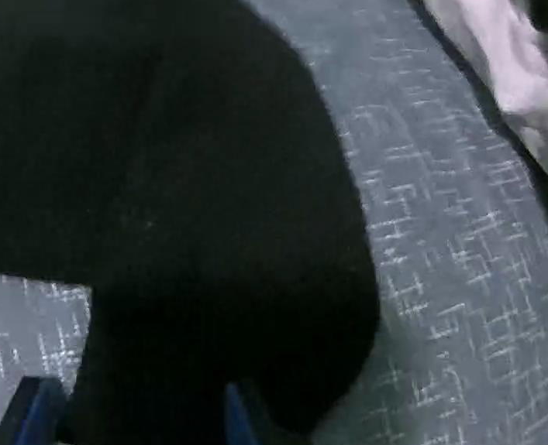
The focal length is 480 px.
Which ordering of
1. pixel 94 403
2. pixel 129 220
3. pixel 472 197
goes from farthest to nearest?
pixel 472 197
pixel 129 220
pixel 94 403

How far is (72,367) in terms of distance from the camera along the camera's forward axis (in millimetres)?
113

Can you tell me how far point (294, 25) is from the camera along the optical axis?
0.197 m

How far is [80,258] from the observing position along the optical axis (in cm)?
12.6

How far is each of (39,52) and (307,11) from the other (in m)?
0.119

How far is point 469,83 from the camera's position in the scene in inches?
8.54

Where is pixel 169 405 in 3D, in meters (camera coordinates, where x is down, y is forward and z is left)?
(0.048, 0.115, 0.026)

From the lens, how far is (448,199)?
0.585ft

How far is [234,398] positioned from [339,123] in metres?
0.110

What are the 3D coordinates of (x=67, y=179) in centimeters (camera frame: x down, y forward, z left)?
(-1.4, 13.4, 6.1)

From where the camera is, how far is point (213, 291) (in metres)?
0.131

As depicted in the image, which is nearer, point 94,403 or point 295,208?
point 94,403

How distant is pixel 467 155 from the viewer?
0.633 ft

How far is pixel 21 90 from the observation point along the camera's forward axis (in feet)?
0.459

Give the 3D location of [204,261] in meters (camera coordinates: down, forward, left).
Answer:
(0.011, 0.133, 0.020)

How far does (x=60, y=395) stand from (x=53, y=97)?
97 millimetres

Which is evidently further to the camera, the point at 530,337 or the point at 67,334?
the point at 530,337

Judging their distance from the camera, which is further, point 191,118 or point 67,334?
point 191,118

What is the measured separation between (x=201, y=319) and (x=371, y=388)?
5.6cm

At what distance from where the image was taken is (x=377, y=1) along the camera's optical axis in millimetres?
226

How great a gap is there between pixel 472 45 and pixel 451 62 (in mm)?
24

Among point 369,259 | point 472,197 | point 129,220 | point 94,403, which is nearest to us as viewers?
point 94,403
